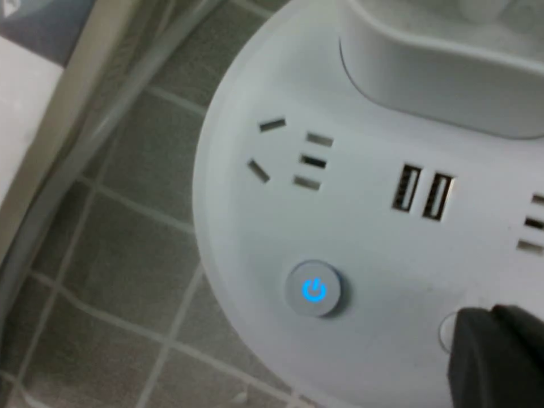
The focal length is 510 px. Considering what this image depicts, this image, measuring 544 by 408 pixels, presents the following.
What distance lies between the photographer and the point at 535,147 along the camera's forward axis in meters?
0.134

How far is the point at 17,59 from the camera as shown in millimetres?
153

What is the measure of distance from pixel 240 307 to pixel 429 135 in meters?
0.073

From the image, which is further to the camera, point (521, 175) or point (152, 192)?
point (152, 192)

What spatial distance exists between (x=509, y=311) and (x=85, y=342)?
0.145m

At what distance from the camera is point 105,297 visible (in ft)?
0.609

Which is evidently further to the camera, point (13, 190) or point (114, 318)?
point (114, 318)

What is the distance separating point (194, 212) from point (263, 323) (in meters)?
0.039

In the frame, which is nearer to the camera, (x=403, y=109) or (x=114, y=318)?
(x=403, y=109)

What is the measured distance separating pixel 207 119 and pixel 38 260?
0.287 feet

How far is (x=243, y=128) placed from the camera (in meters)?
0.148

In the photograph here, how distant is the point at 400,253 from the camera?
140mm

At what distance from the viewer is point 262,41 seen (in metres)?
0.150

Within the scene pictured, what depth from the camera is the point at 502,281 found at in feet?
0.445

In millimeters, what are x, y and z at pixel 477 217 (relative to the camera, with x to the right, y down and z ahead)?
(56, 4, 137)

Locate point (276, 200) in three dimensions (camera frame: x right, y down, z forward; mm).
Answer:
(1, -1, 146)

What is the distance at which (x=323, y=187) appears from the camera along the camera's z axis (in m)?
0.144

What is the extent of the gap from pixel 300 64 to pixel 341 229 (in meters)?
0.048

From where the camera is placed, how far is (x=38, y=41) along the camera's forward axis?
15.1 cm

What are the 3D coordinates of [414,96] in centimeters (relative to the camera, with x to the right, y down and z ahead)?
(3.5, -2.6, 12.3)

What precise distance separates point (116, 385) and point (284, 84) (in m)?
0.121

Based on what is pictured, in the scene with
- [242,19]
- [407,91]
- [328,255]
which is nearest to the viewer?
[407,91]

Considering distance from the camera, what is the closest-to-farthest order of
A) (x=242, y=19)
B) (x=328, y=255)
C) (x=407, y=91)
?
(x=407, y=91) → (x=328, y=255) → (x=242, y=19)
